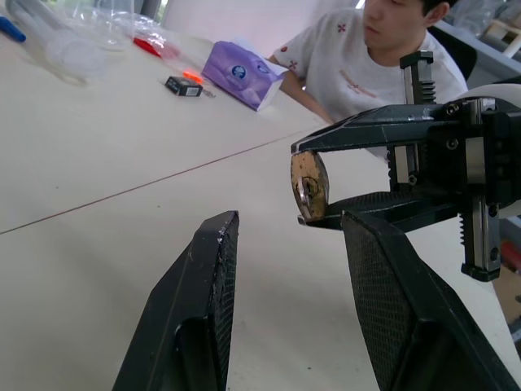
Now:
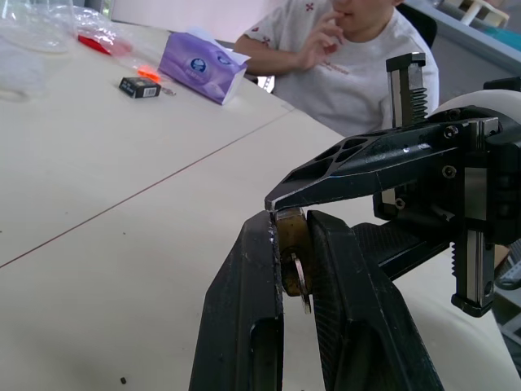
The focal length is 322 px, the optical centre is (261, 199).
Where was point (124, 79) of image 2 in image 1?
[170, 77]
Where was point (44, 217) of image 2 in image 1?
[93, 182]
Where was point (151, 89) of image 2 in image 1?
[193, 89]
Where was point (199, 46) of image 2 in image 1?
[242, 54]
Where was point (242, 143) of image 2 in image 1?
[273, 147]
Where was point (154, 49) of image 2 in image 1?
[199, 55]
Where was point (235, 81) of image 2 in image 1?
[271, 90]
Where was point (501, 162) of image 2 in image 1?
moved
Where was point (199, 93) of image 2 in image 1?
[236, 98]
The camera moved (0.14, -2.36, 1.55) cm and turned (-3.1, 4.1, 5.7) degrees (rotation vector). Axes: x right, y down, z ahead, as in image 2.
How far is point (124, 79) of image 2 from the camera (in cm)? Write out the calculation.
Same point in image 1: (170, 77)
Lens distortion: small
With the camera's turn undone = (170, 77) rotated by (3.1, -4.1, -5.7) degrees = (129, 65)
Parallax in y = 65 - 79 = -14 px
Pixels from centre = 65 - 199 = -134 px
Depth = (focal length * move down - pixels from centre * move ahead) / parallax = (322 * (-2.36) - (-134) * 1.55) / (-14) = (-759.92 - (-207.7)) / (-14) = -552.22 / (-14) = 39.4 cm
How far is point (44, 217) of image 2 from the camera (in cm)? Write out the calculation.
Same point in image 1: (93, 182)
Lens distortion: small
With the camera's turn undone = (93, 182) rotated by (3.1, -4.1, -5.7) degrees = (60, 182)
Parallax in y = 182 - 217 = -35 px
Pixels from centre = 182 - 199 = -17 px
Depth = (focal length * move down - pixels from centre * move ahead) / parallax = (322 * (-2.36) - (-17) * 1.55) / (-35) = (-759.92 - (-26.35)) / (-35) = -733.57 / (-35) = 21.0 cm
